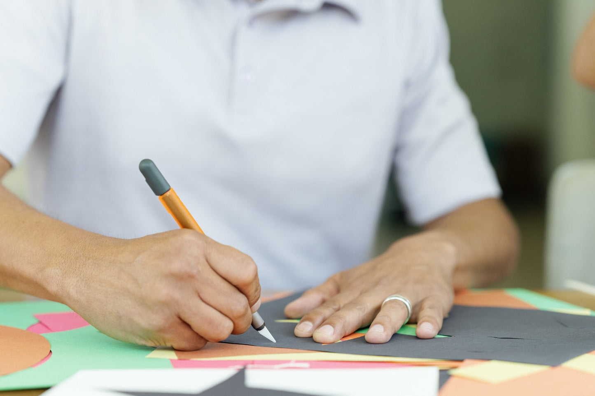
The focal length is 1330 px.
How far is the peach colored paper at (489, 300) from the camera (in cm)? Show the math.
Endpoints: (454, 302), (533, 306)
Physical size ≈ 6.8 cm
Size in pixels = √((533 − 454)² + (306 − 302)²) = 79 px
Distance from the camera = focal length × physical size / size in pixels = 1330 × 6.8 / 79 = 114.5 cm
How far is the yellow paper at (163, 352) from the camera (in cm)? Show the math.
Endpoints: (145, 356), (178, 357)
Physical size ≈ 2.2 cm
Size in pixels = √((178 − 145)² + (357 − 356)²) = 33 px
Distance from the camera = focal length × physical size / size in pixels = 1330 × 2.2 / 33 = 88.7 cm
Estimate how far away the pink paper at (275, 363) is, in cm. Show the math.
Endpoints: (172, 363), (408, 365)
Physical size ≈ 16.1 cm
Size in pixels = √((408 − 172)² + (365 − 363)²) = 236 px
Distance from the camera = focal length × physical size / size in pixels = 1330 × 16.1 / 236 = 90.7 cm
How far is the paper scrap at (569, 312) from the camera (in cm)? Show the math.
Endpoints: (548, 310), (594, 312)
Physical size ≈ 3.7 cm
Size in pixels = √((594 − 548)² + (312 − 310)²) = 46 px
Distance from the camera = focal length × physical size / size in pixels = 1330 × 3.7 / 46 = 107.0 cm
